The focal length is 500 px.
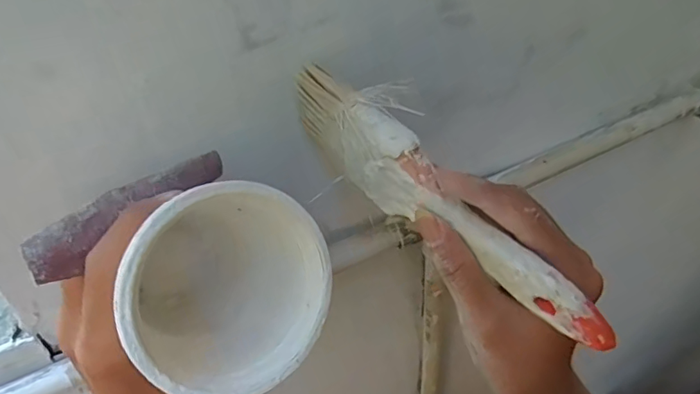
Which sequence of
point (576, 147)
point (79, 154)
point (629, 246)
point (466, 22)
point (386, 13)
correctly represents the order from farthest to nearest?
1. point (629, 246)
2. point (576, 147)
3. point (466, 22)
4. point (386, 13)
5. point (79, 154)

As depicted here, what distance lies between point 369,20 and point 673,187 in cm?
93.9

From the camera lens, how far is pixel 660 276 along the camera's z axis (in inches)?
44.49

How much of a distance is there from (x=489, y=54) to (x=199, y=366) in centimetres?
28.5

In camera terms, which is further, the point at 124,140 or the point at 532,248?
the point at 124,140

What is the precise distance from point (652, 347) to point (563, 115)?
1.092m

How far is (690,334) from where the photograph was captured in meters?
1.187

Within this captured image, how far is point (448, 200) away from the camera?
0.251 metres

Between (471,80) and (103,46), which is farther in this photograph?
(471,80)

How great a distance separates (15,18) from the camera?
0.737 feet

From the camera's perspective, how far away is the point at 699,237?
102.6 centimetres

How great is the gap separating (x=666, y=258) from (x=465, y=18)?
3.352 feet

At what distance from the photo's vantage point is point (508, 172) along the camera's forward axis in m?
0.419

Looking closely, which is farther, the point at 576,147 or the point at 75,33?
the point at 576,147

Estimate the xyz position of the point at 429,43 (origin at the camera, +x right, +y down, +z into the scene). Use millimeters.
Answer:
(52, -101, 325)

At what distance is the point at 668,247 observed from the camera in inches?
42.54

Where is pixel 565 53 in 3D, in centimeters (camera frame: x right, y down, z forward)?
(17.6, -11.7, 40.4)

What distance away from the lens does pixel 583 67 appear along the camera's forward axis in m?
0.421

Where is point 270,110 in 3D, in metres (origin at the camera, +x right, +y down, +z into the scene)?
(-0.050, -0.054, 0.309)

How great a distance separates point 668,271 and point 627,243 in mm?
105

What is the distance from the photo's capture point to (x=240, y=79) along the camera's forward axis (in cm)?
29.1

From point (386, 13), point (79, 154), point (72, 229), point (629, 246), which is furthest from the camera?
point (629, 246)

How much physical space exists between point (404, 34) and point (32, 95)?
0.211m
